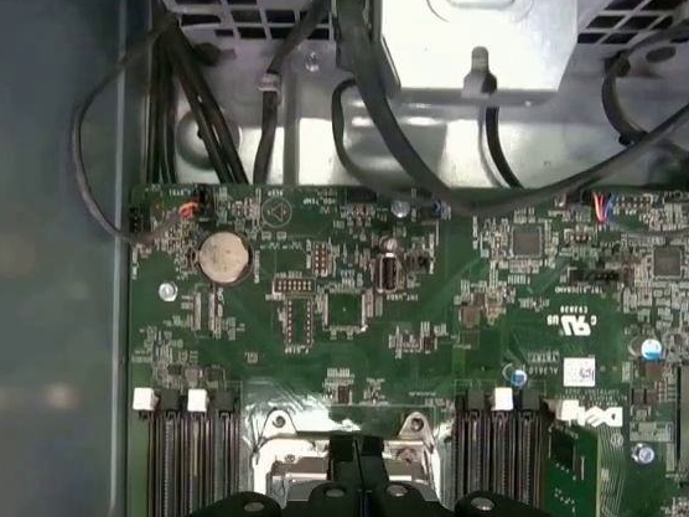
Is the motherboard near (345, 313) nearer than 100mm to the camera or not?
=> No
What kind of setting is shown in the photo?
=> It is the inside of an open metal computer case with electronics and cables.
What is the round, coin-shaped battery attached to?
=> The round battery is on the green circuit board.
Determine the distance from point (353, 30) to point (394, 87). Roughly is fine. Tell me briefly.
=> I get 22mm.
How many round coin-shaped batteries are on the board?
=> One
